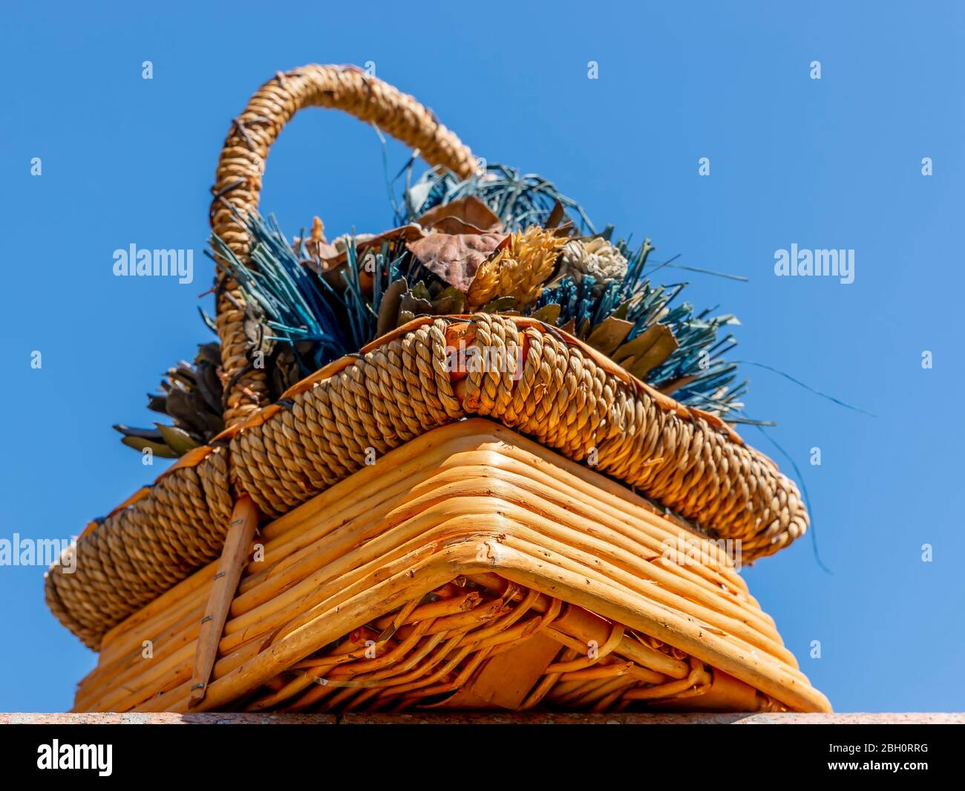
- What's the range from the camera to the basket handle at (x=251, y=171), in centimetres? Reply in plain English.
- Approximately 95.9 cm.
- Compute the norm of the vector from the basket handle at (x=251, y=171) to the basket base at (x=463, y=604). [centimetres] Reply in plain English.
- I'd say 34.8 cm.
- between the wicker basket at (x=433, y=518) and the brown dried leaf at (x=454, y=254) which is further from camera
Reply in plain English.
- The more distant is the brown dried leaf.
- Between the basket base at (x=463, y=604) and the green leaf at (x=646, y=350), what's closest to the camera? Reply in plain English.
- The basket base.
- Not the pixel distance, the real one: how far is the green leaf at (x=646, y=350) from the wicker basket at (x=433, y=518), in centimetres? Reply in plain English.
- It comes to 18.1 cm.
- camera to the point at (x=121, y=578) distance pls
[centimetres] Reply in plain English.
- The depth is 87.8 cm.
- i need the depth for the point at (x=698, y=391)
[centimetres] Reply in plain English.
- Maybe 93.7 cm.
